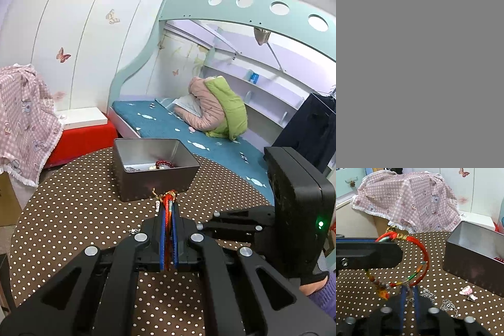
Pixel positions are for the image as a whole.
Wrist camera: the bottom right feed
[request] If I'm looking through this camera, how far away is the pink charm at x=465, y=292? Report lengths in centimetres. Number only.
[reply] 17.3
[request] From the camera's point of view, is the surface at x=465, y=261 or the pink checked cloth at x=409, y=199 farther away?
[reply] pink checked cloth at x=409, y=199
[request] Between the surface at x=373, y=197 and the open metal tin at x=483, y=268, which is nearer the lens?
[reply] open metal tin at x=483, y=268
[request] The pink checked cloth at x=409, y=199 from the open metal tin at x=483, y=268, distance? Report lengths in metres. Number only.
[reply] 0.656
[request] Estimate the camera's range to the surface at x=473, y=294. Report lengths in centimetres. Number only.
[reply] 16.4
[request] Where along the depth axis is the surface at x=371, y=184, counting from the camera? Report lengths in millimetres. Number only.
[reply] 797
